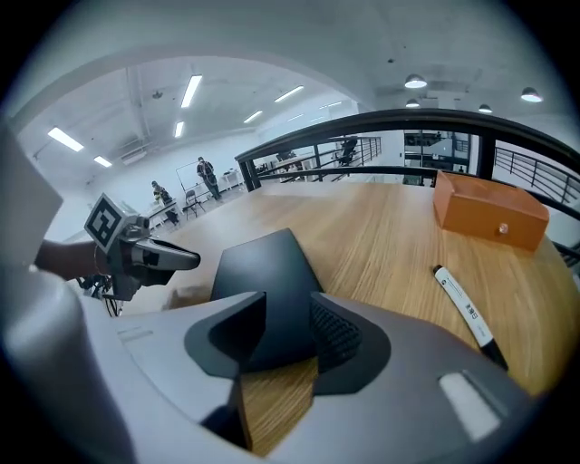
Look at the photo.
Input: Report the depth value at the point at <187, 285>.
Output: Roughly 207 mm.
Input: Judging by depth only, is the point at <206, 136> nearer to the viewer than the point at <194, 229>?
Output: No
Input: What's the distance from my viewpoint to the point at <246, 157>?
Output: Roughly 1030 mm from the viewpoint.
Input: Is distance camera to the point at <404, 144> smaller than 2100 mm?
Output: No
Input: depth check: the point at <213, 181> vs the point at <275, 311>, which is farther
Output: The point at <213, 181>, it's more distant.
